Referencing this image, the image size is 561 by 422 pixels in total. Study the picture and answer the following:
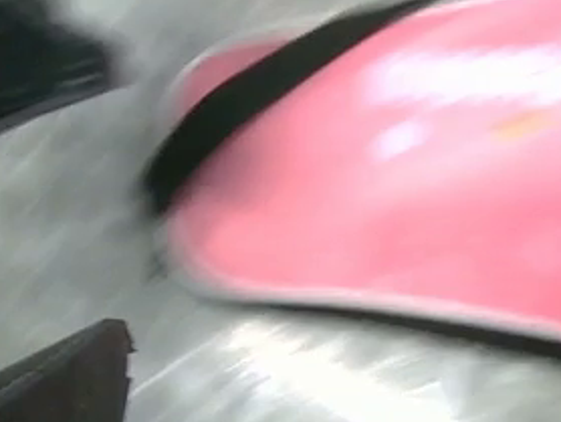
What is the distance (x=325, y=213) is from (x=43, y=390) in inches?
6.66

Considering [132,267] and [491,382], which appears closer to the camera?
[491,382]

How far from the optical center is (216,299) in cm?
32.2

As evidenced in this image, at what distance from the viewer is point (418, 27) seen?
0.274 metres

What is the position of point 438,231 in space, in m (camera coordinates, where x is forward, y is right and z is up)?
(0.259, 0.053, -0.007)

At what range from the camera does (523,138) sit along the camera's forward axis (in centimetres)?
24.8

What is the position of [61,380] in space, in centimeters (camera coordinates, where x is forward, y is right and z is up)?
(12.3, -3.3, -2.6)

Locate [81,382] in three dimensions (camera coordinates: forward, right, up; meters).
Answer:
(0.130, -0.032, -0.028)

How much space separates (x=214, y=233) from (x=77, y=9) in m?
0.142

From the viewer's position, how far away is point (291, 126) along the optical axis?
0.921 ft

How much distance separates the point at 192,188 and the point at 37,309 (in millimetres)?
110

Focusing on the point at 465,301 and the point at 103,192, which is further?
the point at 103,192

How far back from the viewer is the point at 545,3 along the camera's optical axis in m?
0.258

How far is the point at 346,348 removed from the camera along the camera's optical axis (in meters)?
0.296

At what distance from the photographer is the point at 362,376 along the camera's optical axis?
292mm

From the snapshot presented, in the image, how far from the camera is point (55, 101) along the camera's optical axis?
219 millimetres

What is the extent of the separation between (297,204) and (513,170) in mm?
76

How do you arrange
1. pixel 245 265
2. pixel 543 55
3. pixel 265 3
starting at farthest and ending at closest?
pixel 265 3 → pixel 245 265 → pixel 543 55

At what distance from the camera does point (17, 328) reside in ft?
1.189

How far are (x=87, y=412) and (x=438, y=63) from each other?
0.588 feet

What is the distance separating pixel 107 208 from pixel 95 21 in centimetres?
8.5

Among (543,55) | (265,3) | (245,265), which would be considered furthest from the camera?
(265,3)

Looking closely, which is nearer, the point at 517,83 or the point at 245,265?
the point at 517,83
